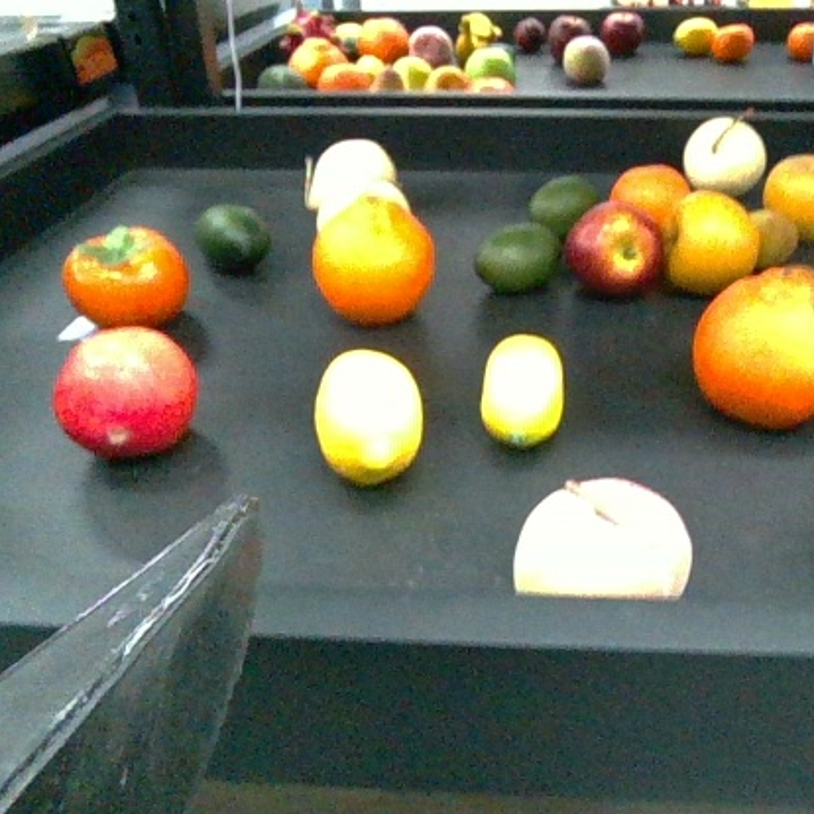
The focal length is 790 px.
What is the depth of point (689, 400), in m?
0.55
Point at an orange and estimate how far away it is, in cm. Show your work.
Pixel: (771, 350)
Edges: (728, 287), (811, 416)
Apparent size = √((811 − 728)² + (416 − 287)²) = 153 px
Physical size ≈ 10.0 cm
Depth = focal length × physical size / apparent size = 790 × 10.0 / 153 = 51.6 cm
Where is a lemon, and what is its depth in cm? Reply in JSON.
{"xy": [368, 406], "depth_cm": 46.0}
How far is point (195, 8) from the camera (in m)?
1.11
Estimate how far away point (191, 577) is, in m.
0.08
